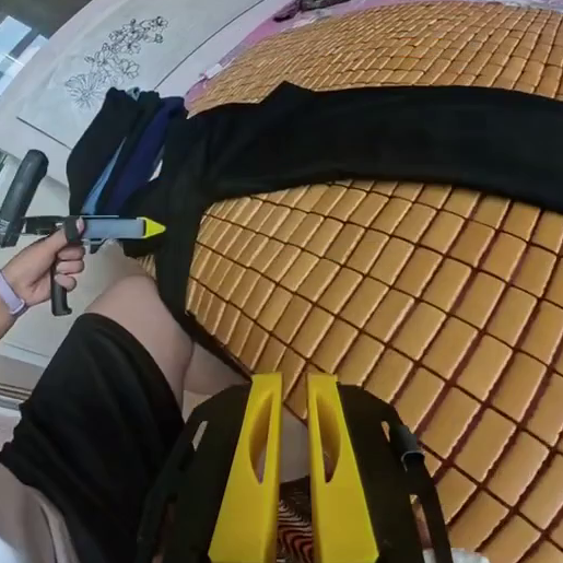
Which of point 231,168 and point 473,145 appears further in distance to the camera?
point 231,168

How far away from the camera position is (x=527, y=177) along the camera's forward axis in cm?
20.3

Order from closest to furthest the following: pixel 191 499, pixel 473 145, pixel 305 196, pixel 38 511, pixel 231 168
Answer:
1. pixel 191 499
2. pixel 38 511
3. pixel 473 145
4. pixel 305 196
5. pixel 231 168

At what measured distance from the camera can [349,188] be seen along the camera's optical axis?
0.308 meters

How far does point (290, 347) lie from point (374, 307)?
7.7cm

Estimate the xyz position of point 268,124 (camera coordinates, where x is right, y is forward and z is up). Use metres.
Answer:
(-0.022, 0.467, 0.249)

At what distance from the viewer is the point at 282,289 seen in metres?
0.286

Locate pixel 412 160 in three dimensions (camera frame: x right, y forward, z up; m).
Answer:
(0.120, 0.274, 0.121)

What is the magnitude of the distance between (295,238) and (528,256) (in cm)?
20.6

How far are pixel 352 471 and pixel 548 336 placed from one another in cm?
16.9

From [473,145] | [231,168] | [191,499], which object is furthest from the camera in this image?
[231,168]

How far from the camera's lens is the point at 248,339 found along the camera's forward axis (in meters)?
0.287

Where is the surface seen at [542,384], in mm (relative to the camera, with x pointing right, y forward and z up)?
(155, 134, -49)

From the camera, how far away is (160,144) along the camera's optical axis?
660 millimetres

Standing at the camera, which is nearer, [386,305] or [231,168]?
[386,305]

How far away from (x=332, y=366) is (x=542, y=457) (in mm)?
155

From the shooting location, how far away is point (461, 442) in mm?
143

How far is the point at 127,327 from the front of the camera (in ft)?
1.185

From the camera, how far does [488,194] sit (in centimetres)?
22.1

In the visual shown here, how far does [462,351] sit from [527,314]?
0.051 meters

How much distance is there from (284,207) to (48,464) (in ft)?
1.132

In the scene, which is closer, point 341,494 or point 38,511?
point 341,494

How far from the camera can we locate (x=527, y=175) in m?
0.204
